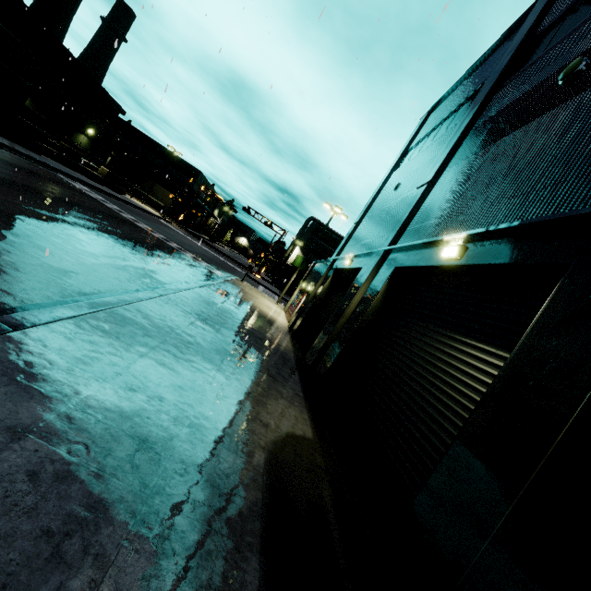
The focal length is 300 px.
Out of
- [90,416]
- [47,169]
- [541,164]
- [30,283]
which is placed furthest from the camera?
[47,169]

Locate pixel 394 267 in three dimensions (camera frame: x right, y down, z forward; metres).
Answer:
(2.79, -0.79, 8.31)

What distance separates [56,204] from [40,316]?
1169 cm

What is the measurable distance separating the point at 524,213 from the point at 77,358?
22.7 feet

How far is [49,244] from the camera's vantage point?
26.5 feet

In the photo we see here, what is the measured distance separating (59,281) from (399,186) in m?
12.9

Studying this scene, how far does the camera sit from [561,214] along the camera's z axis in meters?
3.58

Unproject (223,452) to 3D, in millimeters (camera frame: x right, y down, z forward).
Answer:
(-973, 2140, 4016)

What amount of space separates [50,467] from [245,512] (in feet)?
6.46

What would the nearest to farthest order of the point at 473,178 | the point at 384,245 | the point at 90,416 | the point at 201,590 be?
the point at 201,590 → the point at 90,416 → the point at 473,178 → the point at 384,245

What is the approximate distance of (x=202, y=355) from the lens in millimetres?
6559

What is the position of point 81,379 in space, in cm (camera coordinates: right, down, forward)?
(-267, 106, 370)

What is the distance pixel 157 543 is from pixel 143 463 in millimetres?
840

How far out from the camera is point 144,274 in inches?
429

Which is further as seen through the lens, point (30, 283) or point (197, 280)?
point (197, 280)

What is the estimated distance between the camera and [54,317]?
454 cm

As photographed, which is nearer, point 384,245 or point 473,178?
point 473,178

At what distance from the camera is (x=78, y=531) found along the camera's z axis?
87.7 inches

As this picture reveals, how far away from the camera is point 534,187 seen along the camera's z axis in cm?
479

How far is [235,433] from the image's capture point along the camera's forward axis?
181 inches

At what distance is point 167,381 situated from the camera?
15.7 ft

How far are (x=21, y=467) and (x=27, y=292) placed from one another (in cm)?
414
